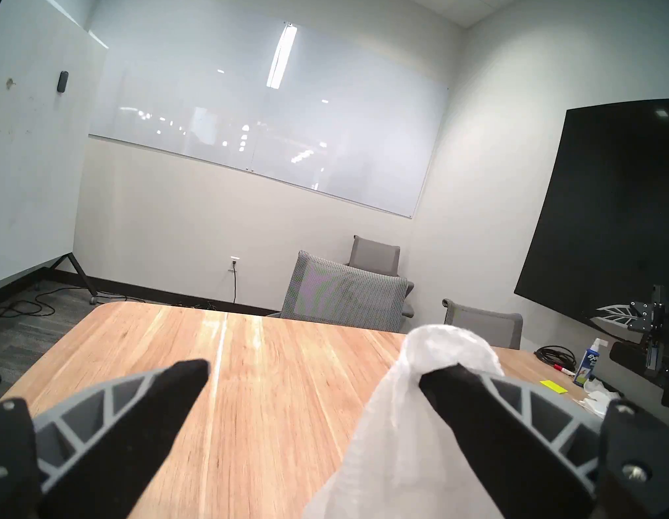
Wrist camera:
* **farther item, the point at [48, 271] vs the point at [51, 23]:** point at [48, 271]
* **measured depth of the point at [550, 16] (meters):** 1.8
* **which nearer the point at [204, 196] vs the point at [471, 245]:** point at [471, 245]
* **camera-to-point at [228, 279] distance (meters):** 2.7
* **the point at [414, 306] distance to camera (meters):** 2.7
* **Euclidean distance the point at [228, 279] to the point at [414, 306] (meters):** 1.6
